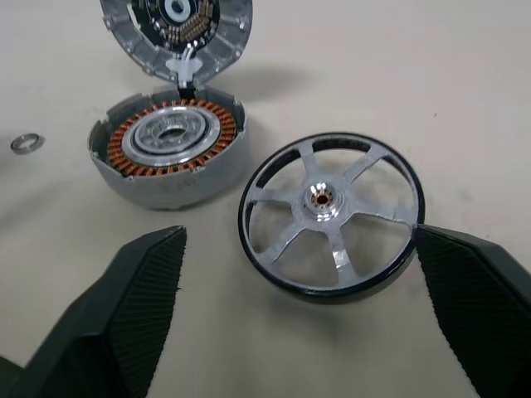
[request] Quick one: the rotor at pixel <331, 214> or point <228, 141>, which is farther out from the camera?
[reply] Point <228, 141> is the more distant one.
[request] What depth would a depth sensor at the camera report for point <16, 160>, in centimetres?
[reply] About 23.2 centimetres from the camera.
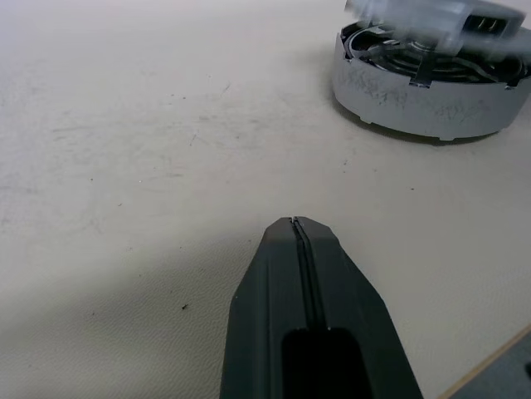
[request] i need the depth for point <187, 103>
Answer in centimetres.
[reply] Looks like 17.7 centimetres.
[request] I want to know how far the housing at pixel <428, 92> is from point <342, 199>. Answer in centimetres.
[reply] roughly 6.0 centimetres
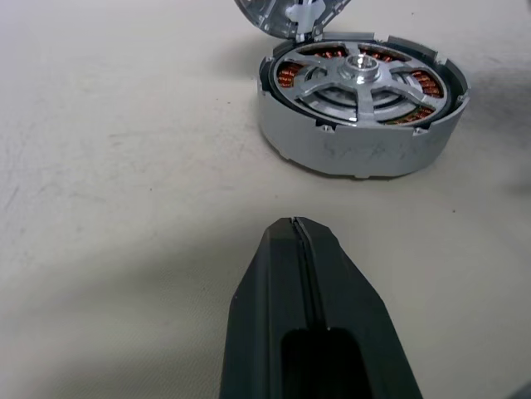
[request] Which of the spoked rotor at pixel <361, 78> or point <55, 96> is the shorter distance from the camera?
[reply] The closer one is the spoked rotor at pixel <361, 78>.
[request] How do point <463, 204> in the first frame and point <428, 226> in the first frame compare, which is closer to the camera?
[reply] Point <428, 226> in the first frame is closer to the camera.
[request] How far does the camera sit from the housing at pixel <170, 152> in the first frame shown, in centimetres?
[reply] It's about 18.6 centimetres away.
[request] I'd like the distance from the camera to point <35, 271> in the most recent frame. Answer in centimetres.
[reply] It's roughly 11.6 centimetres from the lens.
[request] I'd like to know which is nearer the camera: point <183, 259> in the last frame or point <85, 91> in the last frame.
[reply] It looks like point <183, 259> in the last frame is nearer.
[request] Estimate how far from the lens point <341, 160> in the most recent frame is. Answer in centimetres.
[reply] Around 13.9 centimetres.
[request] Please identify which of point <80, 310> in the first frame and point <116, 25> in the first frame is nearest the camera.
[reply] Should be point <80, 310> in the first frame.
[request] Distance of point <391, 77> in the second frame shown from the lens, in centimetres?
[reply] It's roughly 13.8 centimetres from the lens.
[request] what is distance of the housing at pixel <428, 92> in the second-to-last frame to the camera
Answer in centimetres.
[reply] The camera is 13.4 centimetres from the housing at pixel <428, 92> in the second-to-last frame.
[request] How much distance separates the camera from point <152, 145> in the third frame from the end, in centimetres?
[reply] 19.1 centimetres from the camera.
